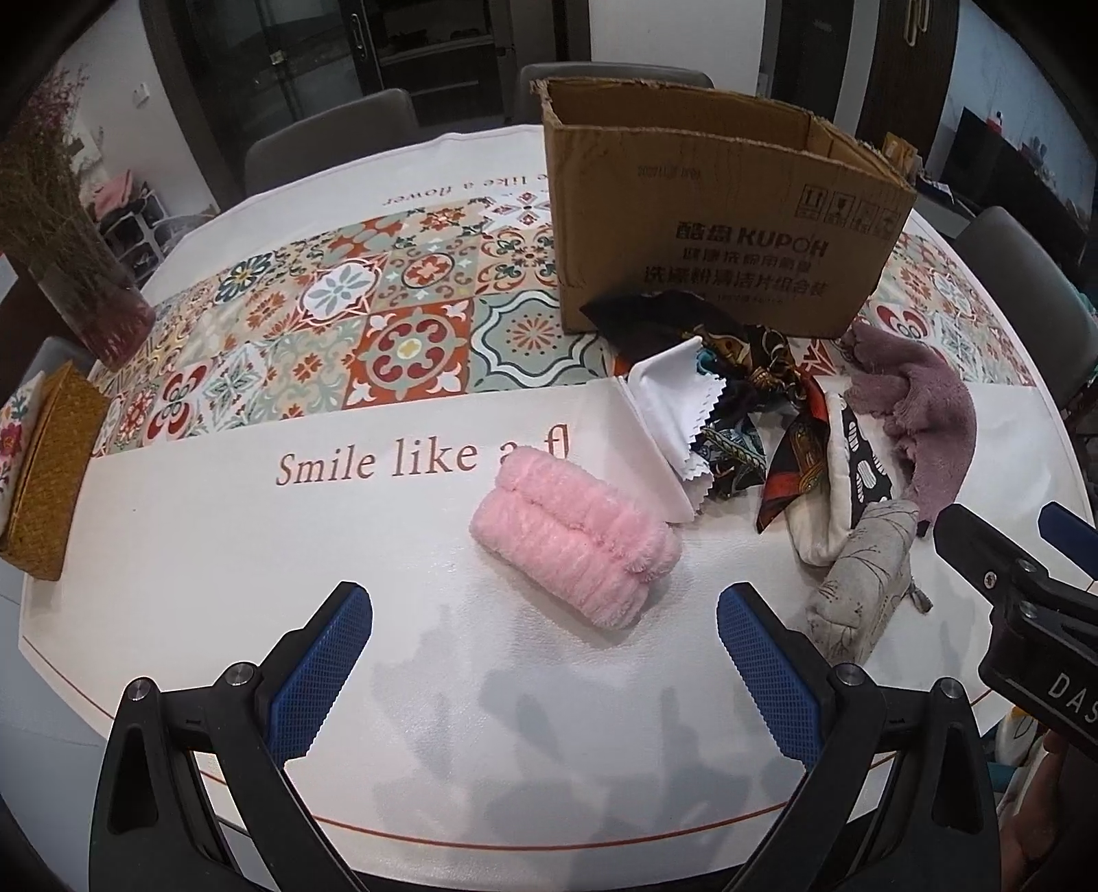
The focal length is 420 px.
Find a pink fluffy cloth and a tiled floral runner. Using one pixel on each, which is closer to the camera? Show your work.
Pink fluffy cloth: at (554, 521), depth ≈ 18.9 cm
Tiled floral runner: at (425, 302), depth ≈ 32.2 cm
Depths: 18.9 < 32.2
Answer: pink fluffy cloth
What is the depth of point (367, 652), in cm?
20.0
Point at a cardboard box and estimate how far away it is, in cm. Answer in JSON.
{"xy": [738, 200], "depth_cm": 18.0}
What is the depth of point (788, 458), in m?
0.207
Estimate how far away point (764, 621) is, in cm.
8.7
